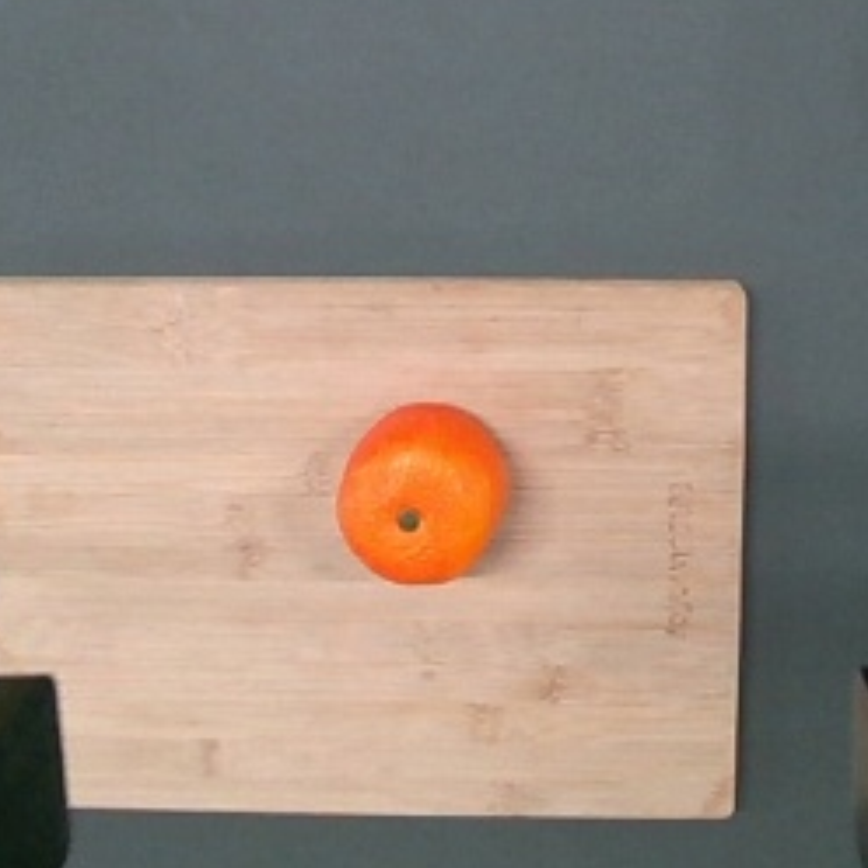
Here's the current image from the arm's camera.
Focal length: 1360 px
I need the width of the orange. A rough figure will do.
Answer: about 6 centimetres
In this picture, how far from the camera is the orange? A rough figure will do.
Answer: about 52 centimetres
